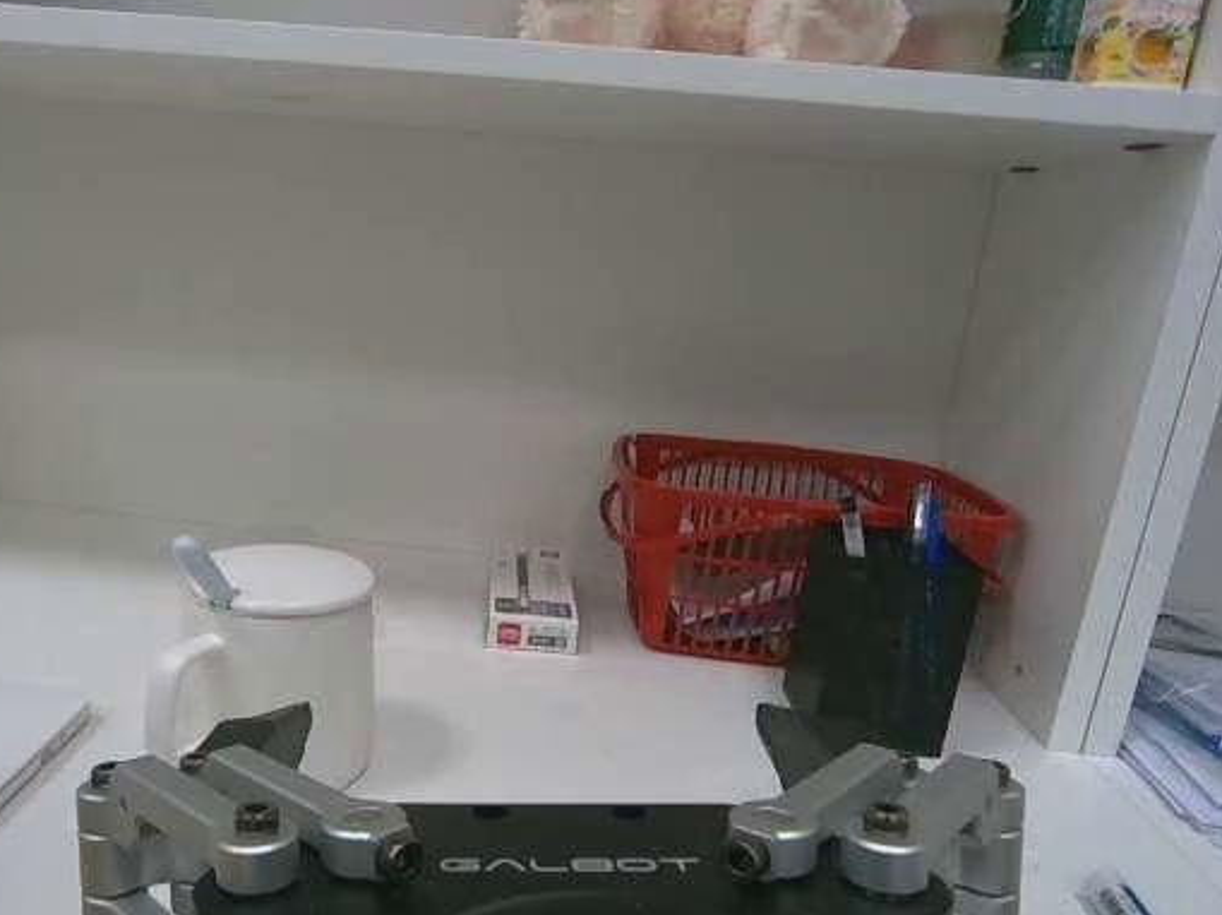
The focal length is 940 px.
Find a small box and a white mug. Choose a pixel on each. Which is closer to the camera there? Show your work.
Small box: pixel (531, 608), depth ≈ 60.9 cm
White mug: pixel (279, 642), depth ≈ 39.5 cm
Compare the depths: 39.5 < 60.9
Answer: white mug
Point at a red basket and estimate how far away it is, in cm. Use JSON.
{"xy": [711, 517], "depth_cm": 56.8}
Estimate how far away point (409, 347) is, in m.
0.741
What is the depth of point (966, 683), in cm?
60.7
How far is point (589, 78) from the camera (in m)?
0.457
